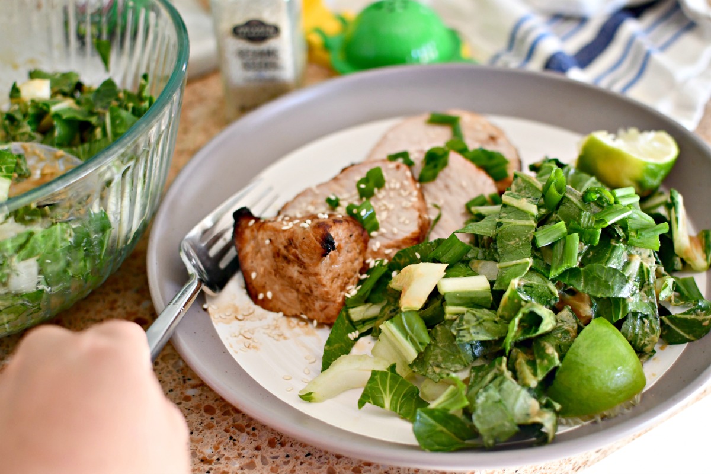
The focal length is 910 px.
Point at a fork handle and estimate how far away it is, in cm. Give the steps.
Location: (172, 316)
Endpoints: (150, 359), (197, 276)
Size in pixels = √((197 - 150)² + (359 - 276)²) = 95 px
Physical size ≈ 4.2 cm
Distance from the camera = focal length × physical size / size in pixels = 910 × 4.2 / 95 = 40.2 cm
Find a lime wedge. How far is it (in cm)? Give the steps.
Location: (628, 157)
Endpoints: (578, 157), (675, 159)
Size in pixels = √((675 - 578)² + (159 - 157)²) = 97 px
Physical size ≈ 5.2 cm
Distance from the camera = focal length × physical size / size in pixels = 910 × 5.2 / 97 = 48.8 cm
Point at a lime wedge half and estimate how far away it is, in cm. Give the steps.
Location: (597, 371)
Endpoints: (563, 416), (623, 336)
Size in pixels = √((623 - 563)² + (416 - 336)²) = 100 px
Physical size ≈ 4.2 cm
Distance from the camera = focal length × physical size / size in pixels = 910 × 4.2 / 100 = 38.2 cm
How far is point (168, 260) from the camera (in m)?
0.45
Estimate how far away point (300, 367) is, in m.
0.43
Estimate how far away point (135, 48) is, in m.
0.52
